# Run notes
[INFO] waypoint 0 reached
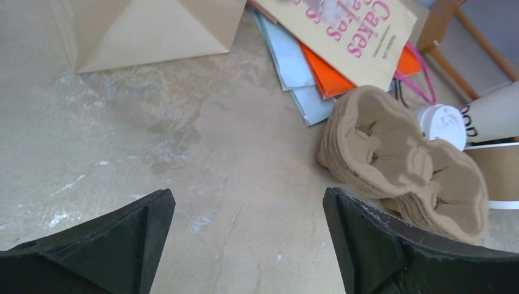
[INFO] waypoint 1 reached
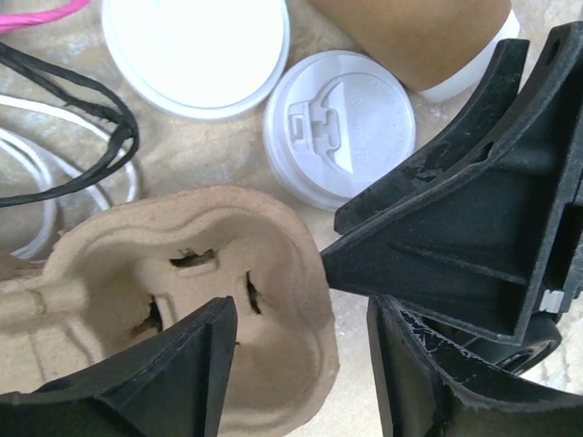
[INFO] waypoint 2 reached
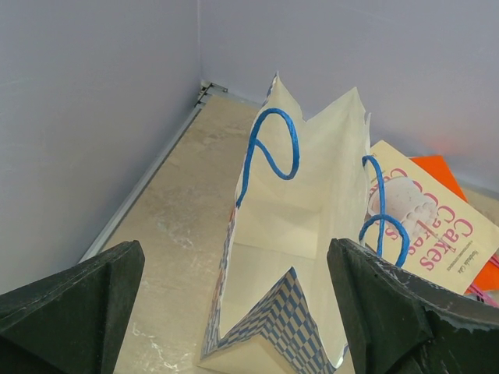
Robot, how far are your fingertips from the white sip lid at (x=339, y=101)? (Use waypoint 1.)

12.4 centimetres

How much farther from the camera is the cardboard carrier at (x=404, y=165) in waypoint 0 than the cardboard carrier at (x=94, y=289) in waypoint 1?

11.0 centimetres

